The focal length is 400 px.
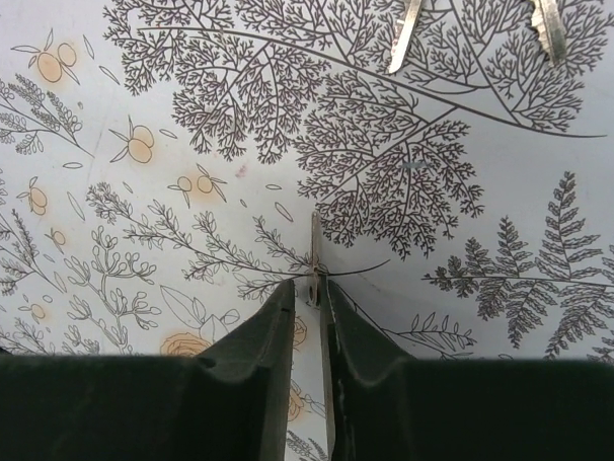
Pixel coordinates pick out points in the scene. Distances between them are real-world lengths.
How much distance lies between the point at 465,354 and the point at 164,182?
0.132 metres

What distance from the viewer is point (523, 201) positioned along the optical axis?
119 mm

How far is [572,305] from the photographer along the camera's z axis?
4.94 inches

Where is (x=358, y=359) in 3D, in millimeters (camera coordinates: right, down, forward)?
(10, 25, 77)

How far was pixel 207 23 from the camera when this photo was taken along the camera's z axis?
5.15 inches

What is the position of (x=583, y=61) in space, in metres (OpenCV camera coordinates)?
(0.072, -0.044, 0.103)

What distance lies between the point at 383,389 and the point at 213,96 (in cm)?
12.4

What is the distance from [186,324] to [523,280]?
0.457ft

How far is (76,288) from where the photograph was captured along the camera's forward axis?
197 millimetres

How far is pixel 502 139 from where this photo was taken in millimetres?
116

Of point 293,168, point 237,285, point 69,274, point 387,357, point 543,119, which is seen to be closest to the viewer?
point 387,357

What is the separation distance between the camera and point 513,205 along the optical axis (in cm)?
12.1

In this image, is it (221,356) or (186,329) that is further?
(186,329)

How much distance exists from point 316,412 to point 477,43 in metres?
0.155

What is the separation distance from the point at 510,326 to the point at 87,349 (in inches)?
8.07

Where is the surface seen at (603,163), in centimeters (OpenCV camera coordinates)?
(8.3, -1.9, 11.0)

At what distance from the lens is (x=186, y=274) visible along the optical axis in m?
0.171

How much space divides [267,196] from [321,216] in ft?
0.069

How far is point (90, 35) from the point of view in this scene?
0.478ft

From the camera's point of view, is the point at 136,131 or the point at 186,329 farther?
the point at 186,329

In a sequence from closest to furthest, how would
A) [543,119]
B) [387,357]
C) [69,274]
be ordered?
[387,357] → [543,119] → [69,274]

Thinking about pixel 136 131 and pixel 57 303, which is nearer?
pixel 136 131

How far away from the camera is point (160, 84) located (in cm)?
14.4
